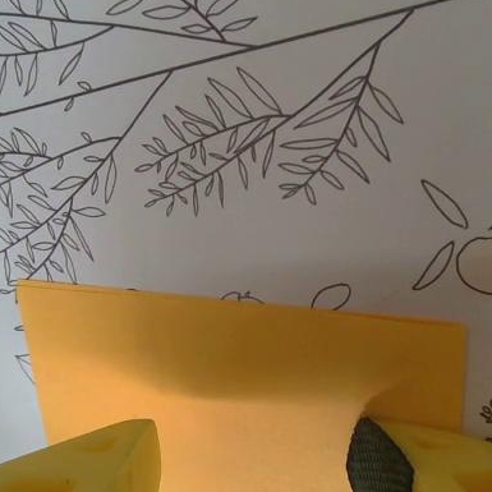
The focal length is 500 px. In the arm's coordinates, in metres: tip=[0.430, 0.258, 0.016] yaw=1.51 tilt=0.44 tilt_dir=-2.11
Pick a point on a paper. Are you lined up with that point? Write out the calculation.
Paper: pixel (254, 392)
Spot straight below the gripper: (273, 428)
Offset right in the image ≈ -0.004 m
Offset up in the image ≈ 0.007 m
Image right, in the arm's axes = (cos(yaw), sin(yaw)) = (cos(1.51), sin(1.51)) = (0.061, 0.998)
Image up, in the arm's axes = (-sin(yaw), cos(yaw)) = (-0.998, 0.061)
Move = offset right × image right + offset up × image up = -0.004 × (0.061, 0.998) + 0.007 × (-0.998, 0.061) = (-0.007, -0.004) m
New position = tip + move = (0.430, 0.258) + (-0.007, -0.004) = (0.423, 0.254) m
Length of the move = √((-0.007)² + (-0.004)²) = 0.008 m
Lined up (within 0.02 m)? 0.008 < 0.02, so yes
